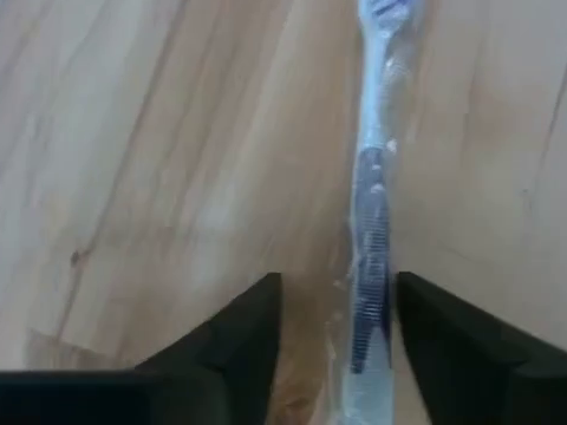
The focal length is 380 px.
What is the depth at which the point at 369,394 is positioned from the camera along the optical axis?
0.303 ft

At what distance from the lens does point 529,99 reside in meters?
0.097

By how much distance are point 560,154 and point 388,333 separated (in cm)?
6.6

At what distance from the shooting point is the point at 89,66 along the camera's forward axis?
104mm

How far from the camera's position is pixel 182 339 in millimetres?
67

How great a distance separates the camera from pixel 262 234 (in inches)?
3.91

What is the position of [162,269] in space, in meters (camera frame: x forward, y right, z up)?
(0.100, -0.031, -0.015)

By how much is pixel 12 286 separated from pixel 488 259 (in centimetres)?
12.4

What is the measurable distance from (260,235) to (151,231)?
0.092 ft

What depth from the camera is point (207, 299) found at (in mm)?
99

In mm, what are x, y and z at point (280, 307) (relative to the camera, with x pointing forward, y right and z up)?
(97, -1, -24)

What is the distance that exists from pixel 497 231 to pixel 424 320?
3.3 centimetres

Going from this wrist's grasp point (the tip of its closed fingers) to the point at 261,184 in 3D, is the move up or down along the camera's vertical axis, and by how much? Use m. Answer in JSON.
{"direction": "up", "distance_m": 0.027}

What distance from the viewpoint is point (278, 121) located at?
0.100 metres

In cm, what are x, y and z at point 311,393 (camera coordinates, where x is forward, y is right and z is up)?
(9.4, 0.7, -4.5)

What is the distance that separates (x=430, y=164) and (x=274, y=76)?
0.047 metres

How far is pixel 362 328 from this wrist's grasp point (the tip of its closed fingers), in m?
0.018

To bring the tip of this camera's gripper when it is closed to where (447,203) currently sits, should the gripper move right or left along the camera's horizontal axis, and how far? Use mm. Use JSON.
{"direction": "right", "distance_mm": 26}

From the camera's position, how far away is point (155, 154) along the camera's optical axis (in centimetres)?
10.2

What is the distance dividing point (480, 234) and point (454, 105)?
0.034m

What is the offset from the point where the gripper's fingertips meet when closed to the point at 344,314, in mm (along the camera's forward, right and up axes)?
(-15, -2, -5)

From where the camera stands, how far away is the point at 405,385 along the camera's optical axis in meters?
0.093
